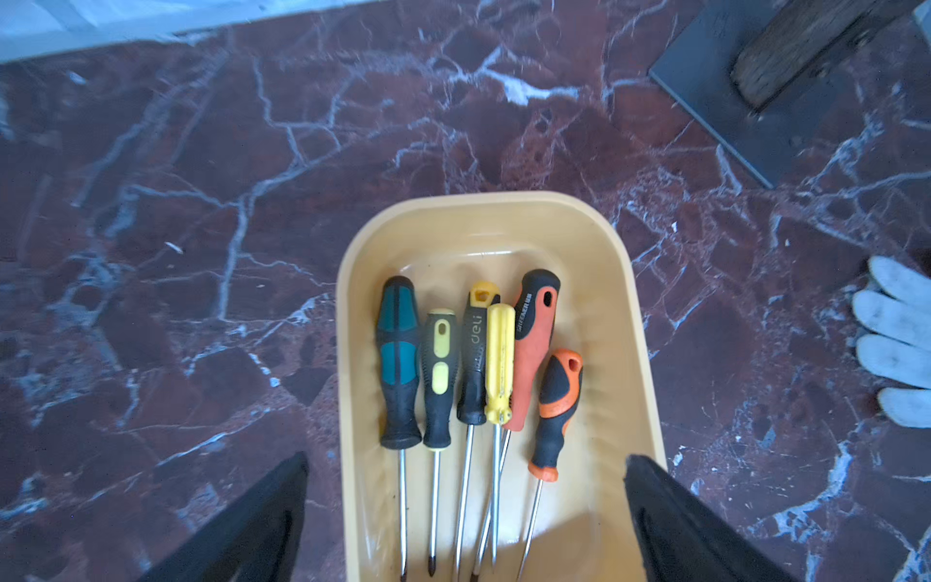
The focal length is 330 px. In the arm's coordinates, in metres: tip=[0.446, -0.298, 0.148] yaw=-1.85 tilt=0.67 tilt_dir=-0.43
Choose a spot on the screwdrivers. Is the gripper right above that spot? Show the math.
Screwdrivers: pixel (473, 383)
Spot straight below the gripper: (443, 409)
Offset right in the picture ~ 0.020 m
Offset up in the picture ~ 0.015 m
Picture right, in the arm's axes = (cos(yaw), sin(yaw)) = (cos(-1.85), sin(-1.85)) = (-0.276, -0.961)
Picture up, in the arm's axes = (-sin(yaw), cos(yaw)) = (0.961, -0.276)
Move = offset right * picture right + offset up * picture up = 0.020 * (-0.276, -0.961) + 0.015 * (0.961, -0.276) = (0.009, -0.023) m
Goal = tip + move = (0.446, -0.298) + (0.009, -0.023) = (0.455, -0.321) m
Length of the move = sqrt(0.009**2 + (-0.023)**2) = 0.025 m
Lined up (within 0.02 m)? 0.025 >= 0.02, so no
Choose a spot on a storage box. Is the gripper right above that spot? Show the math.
Storage box: pixel (625, 352)
Spot straight below the gripper: (443, 409)
Offset right in the picture ~ 0.104 m
Offset up in the picture ~ 0.033 m
Picture right, in the arm's axes = (cos(yaw), sin(yaw)) = (cos(-1.85), sin(-1.85)) = (-0.276, -0.961)
Picture up, in the arm's axes = (-sin(yaw), cos(yaw)) = (0.961, -0.276)
Move = offset right * picture right + offset up * picture up = 0.104 * (-0.276, -0.961) + 0.033 * (0.961, -0.276) = (0.003, -0.109) m
Goal = tip + move = (0.446, -0.298) + (0.003, -0.109) = (0.449, -0.407) m
Length of the move = sqrt(0.003**2 + (-0.109)**2) = 0.109 m
Lined up (within 0.02 m)? 0.109 >= 0.02, so no
